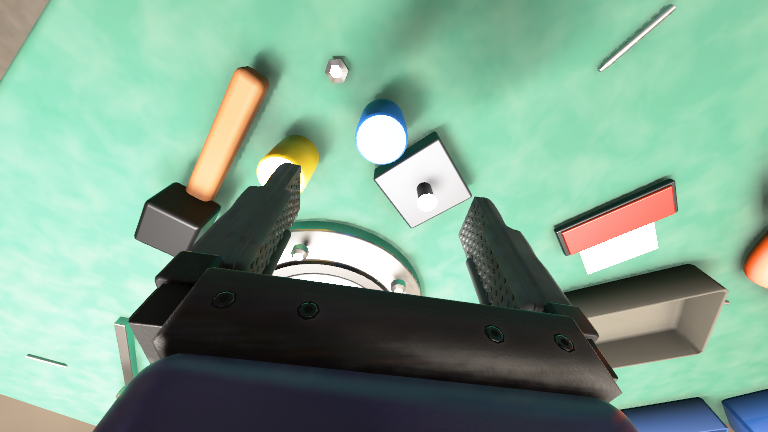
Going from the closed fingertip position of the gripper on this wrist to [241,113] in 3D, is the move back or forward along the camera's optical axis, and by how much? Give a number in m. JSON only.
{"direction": "forward", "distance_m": 0.085}

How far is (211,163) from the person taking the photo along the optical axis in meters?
0.264

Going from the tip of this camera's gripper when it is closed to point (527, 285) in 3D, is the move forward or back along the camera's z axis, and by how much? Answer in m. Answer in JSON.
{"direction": "back", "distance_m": 0.058}

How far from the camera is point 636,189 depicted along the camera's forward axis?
320 millimetres

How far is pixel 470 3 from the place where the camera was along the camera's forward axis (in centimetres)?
22.7

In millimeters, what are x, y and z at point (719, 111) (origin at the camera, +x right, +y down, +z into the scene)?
(337, -105, 271)

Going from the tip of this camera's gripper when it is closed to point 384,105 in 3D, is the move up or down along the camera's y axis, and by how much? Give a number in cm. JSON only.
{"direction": "up", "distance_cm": 9.1}

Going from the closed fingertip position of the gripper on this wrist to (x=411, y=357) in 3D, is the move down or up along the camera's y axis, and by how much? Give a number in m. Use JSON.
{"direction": "down", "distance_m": 0.036}

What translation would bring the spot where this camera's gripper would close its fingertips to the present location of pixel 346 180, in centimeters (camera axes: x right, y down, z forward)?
(-4.5, -3.4, 16.4)

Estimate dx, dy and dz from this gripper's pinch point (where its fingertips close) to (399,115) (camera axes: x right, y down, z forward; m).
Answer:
(0.013, -0.080, 0.081)

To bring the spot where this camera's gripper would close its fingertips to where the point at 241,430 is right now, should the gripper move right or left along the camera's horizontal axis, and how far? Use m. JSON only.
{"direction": "left", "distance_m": 0.022}

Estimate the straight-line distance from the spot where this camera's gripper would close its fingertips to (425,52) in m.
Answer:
0.173

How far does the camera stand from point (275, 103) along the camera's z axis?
272 millimetres

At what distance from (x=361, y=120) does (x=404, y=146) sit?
1.66 inches

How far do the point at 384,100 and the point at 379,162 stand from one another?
2.63 inches

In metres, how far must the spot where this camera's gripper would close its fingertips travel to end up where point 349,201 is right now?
0.185

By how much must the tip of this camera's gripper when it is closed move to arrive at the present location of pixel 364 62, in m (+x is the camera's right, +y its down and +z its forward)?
(-0.019, -0.135, 0.098)

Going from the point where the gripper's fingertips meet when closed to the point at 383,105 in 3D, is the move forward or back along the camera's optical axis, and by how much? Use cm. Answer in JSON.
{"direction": "forward", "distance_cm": 8.8}

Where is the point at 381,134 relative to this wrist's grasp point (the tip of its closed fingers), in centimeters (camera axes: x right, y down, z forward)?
(-0.3, -6.1, 7.4)

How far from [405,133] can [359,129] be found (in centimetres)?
3.9
